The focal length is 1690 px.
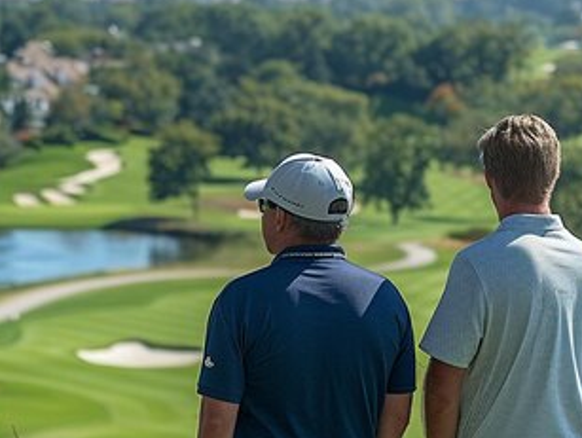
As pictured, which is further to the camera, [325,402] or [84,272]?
[84,272]

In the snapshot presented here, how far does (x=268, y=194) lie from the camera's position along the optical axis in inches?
172

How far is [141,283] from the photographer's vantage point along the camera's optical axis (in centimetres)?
6003

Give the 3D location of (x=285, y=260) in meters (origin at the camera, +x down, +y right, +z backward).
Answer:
(0.11, -0.01, -4.32)

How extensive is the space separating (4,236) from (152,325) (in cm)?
3227

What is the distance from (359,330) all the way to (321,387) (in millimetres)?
174

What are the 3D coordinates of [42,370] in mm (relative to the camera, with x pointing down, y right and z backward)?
(3654, -5983, -40449)

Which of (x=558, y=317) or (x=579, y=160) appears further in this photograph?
(x=579, y=160)

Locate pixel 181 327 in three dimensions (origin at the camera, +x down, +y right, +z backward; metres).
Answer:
(3.14, -3.19, -48.86)

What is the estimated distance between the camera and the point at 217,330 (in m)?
4.18

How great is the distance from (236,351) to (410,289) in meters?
44.9

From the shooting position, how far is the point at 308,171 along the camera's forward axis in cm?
434

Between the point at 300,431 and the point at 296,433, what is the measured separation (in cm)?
1

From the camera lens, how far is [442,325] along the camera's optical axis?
14.1 ft

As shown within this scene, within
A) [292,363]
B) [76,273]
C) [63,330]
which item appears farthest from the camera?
[76,273]

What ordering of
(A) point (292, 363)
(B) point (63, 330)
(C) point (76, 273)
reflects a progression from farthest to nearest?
1. (C) point (76, 273)
2. (B) point (63, 330)
3. (A) point (292, 363)

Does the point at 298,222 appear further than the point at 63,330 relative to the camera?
No

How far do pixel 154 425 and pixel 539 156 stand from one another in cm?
2941

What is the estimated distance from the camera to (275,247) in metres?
4.41

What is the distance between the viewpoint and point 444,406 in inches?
170

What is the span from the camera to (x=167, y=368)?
4151cm

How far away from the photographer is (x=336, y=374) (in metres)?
4.26

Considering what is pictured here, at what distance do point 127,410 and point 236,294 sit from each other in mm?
31433
